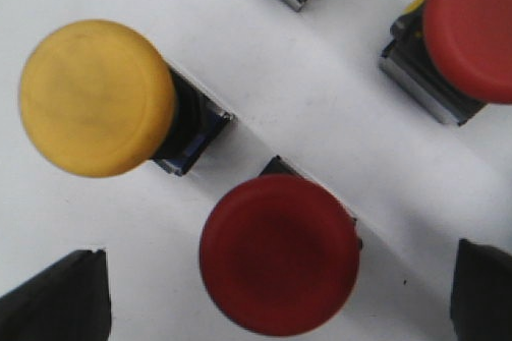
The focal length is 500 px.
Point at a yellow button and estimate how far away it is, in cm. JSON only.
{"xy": [98, 92], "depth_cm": 11.9}
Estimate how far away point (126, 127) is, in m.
0.12
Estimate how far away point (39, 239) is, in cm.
19.9
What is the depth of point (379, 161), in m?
0.19
